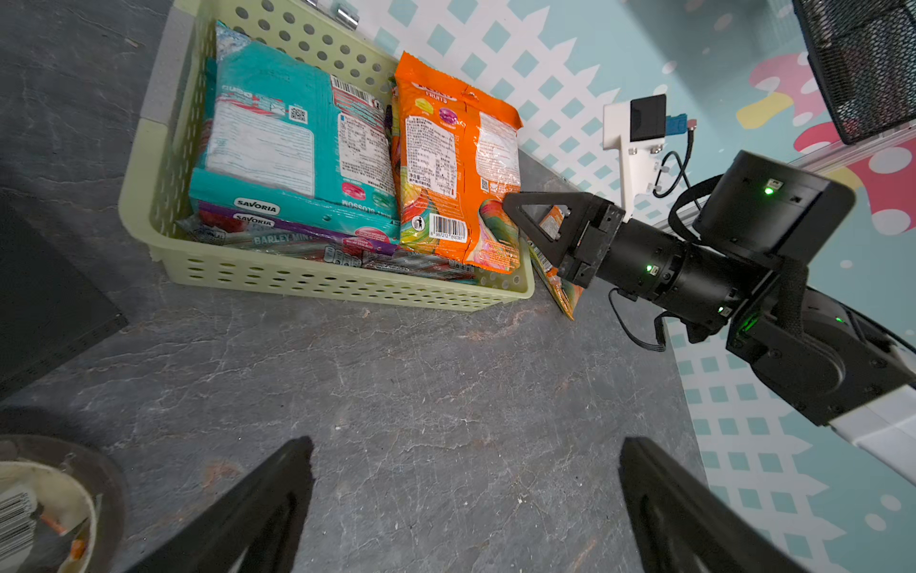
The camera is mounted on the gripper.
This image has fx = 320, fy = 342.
1. From fingertips to the pale yellow-green basket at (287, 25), what's the distance?
roughly 12.9 inches
